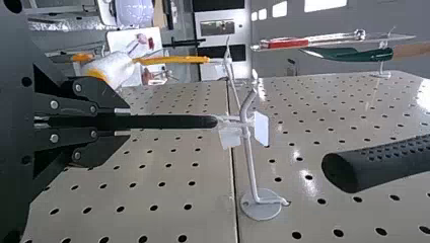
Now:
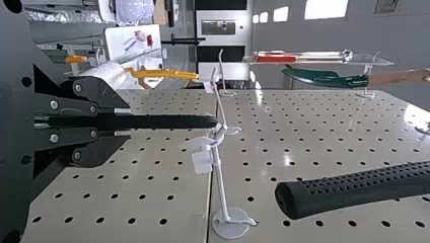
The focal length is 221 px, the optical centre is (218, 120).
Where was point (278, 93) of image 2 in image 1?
[289, 79]
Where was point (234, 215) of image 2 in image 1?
[264, 195]
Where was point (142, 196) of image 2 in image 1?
[162, 184]
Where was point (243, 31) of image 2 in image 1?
[243, 30]
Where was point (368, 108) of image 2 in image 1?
[387, 87]
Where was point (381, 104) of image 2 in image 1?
[400, 82]
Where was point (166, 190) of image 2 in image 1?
[186, 177]
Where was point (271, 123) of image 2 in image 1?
[287, 106]
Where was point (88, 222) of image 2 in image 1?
[108, 211]
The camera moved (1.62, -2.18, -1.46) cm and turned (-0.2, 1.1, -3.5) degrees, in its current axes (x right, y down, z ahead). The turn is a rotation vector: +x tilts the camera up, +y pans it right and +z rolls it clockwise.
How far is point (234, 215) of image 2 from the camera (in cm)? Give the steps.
In image 1: (264, 195)
Lens distortion: small
With the camera's turn undone = (264, 195) rotated by (0.2, -1.1, 3.5) degrees = (255, 196)
Shift in x = 255 - 234 = 21 px
Pixels from centre = 255 - 218 = 37 px
Depth = (focal length * move right - pixels from centre * move ahead) / shift = (221 * 1.62 - 37 * (-1.46)) / 21 = (358.02 - (-54.02)) / 21 = 412.04 / 21 = 19.6 cm
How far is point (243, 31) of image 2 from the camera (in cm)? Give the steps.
In image 1: (243, 30)
Lens distortion: small
With the camera's turn undone = (243, 30) rotated by (0.2, -1.1, 3.5) degrees = (244, 31)
Shift in x = 244 - 243 = 1 px, too small to triangulate
Estimated depth ~ 501.4 cm
